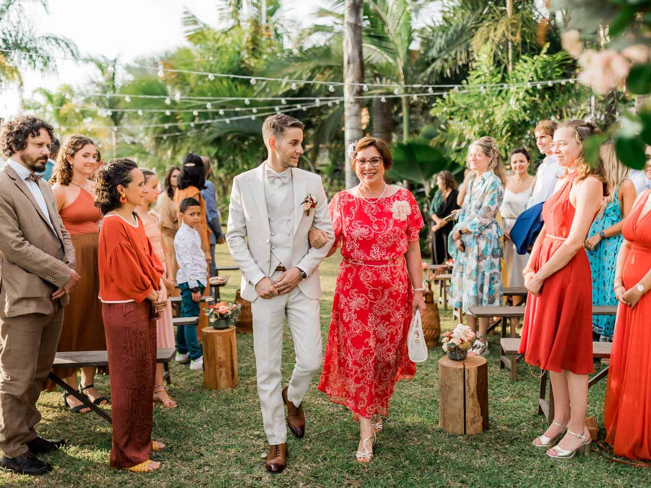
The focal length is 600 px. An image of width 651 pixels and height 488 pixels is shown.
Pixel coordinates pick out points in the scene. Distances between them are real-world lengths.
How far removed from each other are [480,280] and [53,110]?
33.4 m

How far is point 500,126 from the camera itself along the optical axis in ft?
39.4

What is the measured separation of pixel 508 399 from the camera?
4.94 metres

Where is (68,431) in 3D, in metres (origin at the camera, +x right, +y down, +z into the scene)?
(-1.95, 1.42, 4.57)

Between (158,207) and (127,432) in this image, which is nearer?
(127,432)

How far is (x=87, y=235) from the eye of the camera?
4.88 m

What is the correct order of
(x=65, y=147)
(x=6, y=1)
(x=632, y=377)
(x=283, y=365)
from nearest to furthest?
(x=632, y=377) < (x=65, y=147) < (x=283, y=365) < (x=6, y=1)

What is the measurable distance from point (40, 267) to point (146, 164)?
779 inches

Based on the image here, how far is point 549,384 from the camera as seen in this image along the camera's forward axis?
4515 mm

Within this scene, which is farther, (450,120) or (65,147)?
(450,120)

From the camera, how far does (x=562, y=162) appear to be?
12.8 ft

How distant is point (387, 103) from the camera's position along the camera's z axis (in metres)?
17.3

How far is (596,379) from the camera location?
429 centimetres

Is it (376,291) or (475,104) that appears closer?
(376,291)

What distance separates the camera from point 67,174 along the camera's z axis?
475 cm

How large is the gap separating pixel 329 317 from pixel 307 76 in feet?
37.9

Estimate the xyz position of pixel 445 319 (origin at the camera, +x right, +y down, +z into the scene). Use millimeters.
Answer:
(1618, 1019, 7995)

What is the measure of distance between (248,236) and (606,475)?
268cm

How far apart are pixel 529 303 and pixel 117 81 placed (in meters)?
32.2

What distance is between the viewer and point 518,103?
11749 millimetres

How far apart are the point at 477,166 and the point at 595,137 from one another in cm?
506

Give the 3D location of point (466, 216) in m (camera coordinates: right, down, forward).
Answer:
(1.51, -0.30, 6.32)

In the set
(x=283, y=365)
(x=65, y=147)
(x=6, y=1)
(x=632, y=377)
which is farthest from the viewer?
(x=6, y=1)
